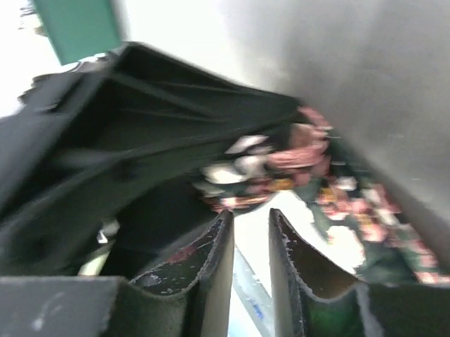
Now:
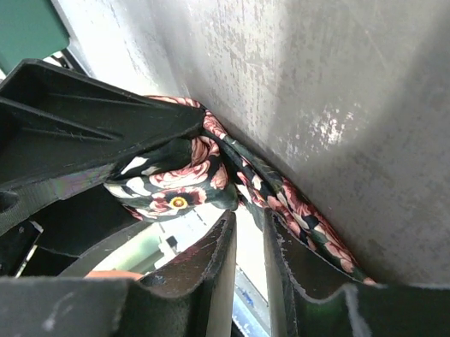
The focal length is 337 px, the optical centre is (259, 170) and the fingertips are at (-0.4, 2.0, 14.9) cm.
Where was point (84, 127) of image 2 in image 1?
[190, 108]
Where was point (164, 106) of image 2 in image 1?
[263, 94]
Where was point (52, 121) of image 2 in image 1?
[159, 100]
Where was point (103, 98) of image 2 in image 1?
[202, 85]
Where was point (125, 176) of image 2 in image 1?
[234, 156]
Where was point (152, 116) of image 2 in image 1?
[252, 102]
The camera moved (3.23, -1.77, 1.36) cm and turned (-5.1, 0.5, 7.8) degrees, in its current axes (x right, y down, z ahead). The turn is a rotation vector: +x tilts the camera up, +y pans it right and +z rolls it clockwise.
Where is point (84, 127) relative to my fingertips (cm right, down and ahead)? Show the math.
Match in image 1: (190, 108)
Lens distortion: small
With the camera's turn undone = (190, 108) rotated by (5.1, -0.5, -7.8) degrees = (176, 87)
Shift in x = 176 - 84 = 92 px
Pixels from centre = 176 - 259 = -83 px
Depth = (focal length * move right - pixels from centre * move ahead) / shift = (337 * 3.23 - (-83) * 1.36) / 92 = (1088.51 - (-112.88)) / 92 = 1201.39 / 92 = 13.1 cm
Right of the camera: about -7.0 cm
Down from the camera: about -1.7 cm
Offset = (right, down, depth) - fingertips = (-7.0, -1.7, 13.1) - (-0.4, 2.0, 14.9) = (-6.6, -3.7, -1.8) cm
Would closing now pinch that exact spot? no
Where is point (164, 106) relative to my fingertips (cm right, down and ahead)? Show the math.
Match in image 1: (263, 94)
Lens distortion: small
With the camera's turn undone = (263, 94) rotated by (5.1, -0.5, -7.8) degrees = (247, 62)
Shift in x = 247 - 164 = 83 px
Pixels from centre = 247 - 259 = -12 px
Depth = (focal length * move right - pixels from centre * move ahead) / shift = (337 * 3.23 - (-12) * 1.36) / 83 = (1088.51 - (-16.32)) / 83 = 1104.83 / 83 = 13.3 cm
Right of the camera = (x - centre x) * depth / focal length = (164 - 259) * 13.3 / 337 = -3.7 cm
Down from the camera = (y - centre y) * depth / focal length = (106 - 170) * 13.3 / 337 = -2.5 cm
Offset = (right, down, depth) - fingertips = (-3.7, -2.5, 13.3) - (-0.4, 2.0, 14.9) = (-3.3, -4.5, -1.6) cm
Would closing now pinch that exact spot? no
